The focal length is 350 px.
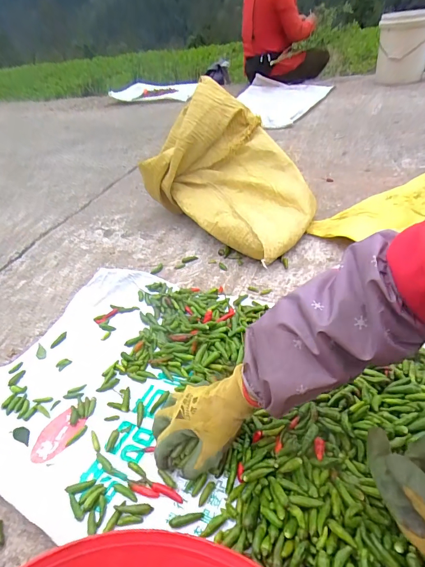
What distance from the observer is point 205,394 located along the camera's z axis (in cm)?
43.9

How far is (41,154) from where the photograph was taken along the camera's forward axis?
5.339 feet

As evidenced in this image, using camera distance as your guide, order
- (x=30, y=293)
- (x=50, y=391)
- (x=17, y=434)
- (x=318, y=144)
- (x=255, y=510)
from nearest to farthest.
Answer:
(x=255, y=510), (x=17, y=434), (x=50, y=391), (x=30, y=293), (x=318, y=144)

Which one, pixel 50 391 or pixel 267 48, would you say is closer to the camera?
pixel 50 391

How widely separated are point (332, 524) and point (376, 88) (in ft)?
7.41

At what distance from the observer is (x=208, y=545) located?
0.32 m

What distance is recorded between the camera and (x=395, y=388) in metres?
0.49

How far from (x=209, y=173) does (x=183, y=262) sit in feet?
0.86

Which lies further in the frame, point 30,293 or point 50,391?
point 30,293

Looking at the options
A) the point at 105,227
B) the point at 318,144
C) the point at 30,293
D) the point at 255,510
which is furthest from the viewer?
the point at 318,144

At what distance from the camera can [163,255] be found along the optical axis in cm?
88.0

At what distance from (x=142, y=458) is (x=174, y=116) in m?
1.64

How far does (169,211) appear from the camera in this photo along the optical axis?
1024 millimetres

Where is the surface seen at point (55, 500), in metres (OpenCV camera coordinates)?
(-0.197, 0.271, 0.443)

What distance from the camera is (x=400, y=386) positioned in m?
0.49

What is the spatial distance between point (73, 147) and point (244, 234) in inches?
50.20

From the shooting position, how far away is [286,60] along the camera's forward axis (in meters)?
2.10

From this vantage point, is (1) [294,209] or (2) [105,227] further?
(2) [105,227]

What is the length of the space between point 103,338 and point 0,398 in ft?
0.59

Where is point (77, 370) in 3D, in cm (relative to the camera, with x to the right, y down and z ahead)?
(-23.2, 14.9, 60.6)

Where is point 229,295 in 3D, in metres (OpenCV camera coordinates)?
(0.035, 0.025, 0.723)

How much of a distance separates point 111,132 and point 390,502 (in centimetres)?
178.1

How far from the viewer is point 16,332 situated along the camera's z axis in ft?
2.32
